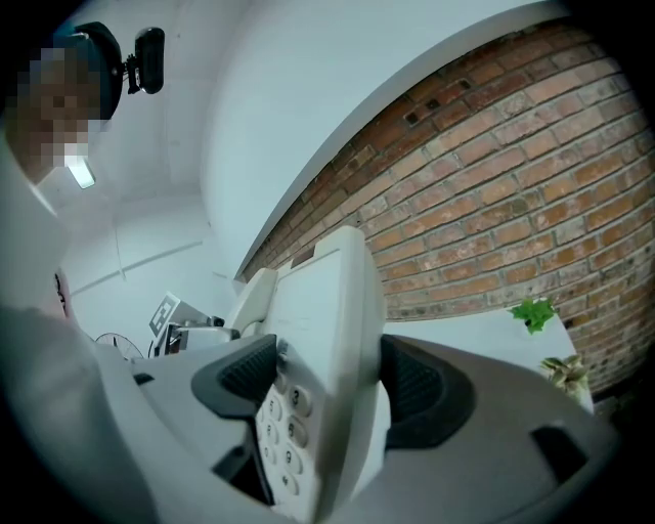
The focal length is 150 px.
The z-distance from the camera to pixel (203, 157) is 1417 millimetres.
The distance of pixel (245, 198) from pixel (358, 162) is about 707 millimetres.
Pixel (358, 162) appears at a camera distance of 476 millimetres.
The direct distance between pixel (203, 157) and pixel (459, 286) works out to 2605 millimetres.
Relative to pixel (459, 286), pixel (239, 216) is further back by 600 millimetres.
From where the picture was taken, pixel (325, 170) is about 573 millimetres away.
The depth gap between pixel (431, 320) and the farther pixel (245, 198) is 372 millimetres.
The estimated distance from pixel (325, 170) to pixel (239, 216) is 735 millimetres.
